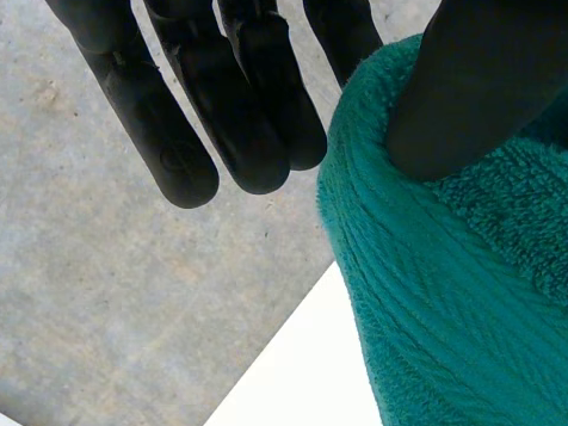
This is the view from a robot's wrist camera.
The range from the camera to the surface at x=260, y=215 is 634 millimetres.
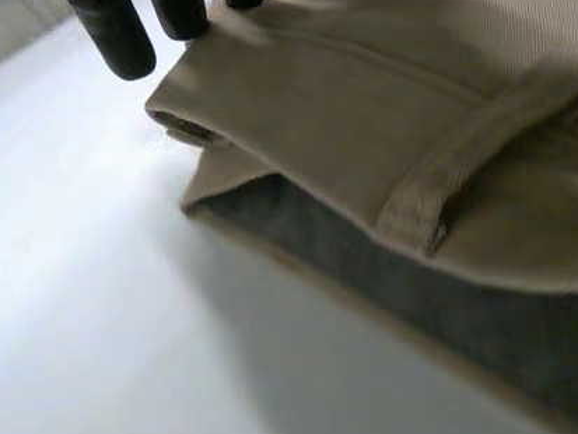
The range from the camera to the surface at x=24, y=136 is 357 millimetres.
